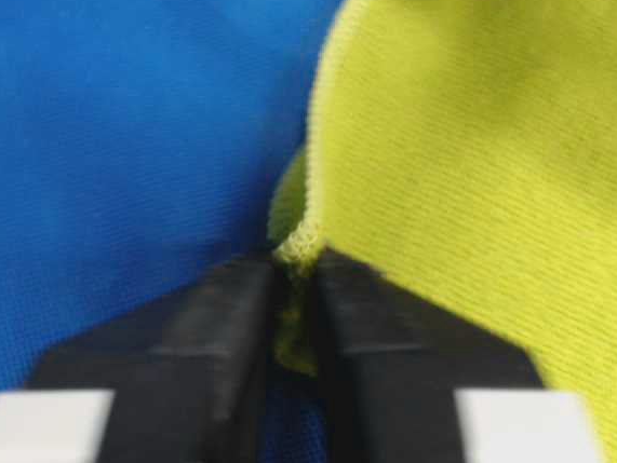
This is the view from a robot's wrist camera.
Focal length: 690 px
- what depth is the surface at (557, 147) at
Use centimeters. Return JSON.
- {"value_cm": 17.3}
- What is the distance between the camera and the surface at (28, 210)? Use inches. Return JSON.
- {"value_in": 6.3}
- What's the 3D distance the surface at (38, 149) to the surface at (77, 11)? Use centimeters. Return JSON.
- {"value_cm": 4.3}
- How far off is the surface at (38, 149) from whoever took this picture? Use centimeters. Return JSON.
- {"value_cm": 16.7}
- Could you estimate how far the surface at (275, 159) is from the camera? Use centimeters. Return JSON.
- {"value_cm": 16.9}
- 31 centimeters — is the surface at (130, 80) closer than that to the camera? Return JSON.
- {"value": true}
